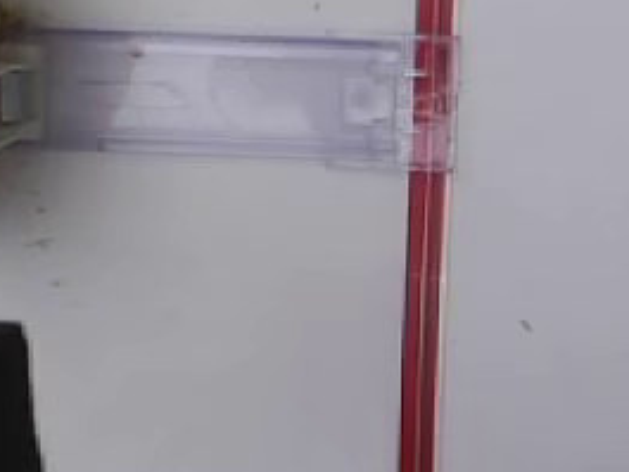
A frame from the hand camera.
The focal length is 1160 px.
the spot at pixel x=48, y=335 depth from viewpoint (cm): 34.3
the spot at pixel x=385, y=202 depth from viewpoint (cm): 32.8
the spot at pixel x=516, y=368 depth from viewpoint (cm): 33.9
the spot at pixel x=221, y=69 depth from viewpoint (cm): 32.1
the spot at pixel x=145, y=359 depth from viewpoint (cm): 34.3
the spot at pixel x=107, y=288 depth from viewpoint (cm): 33.9
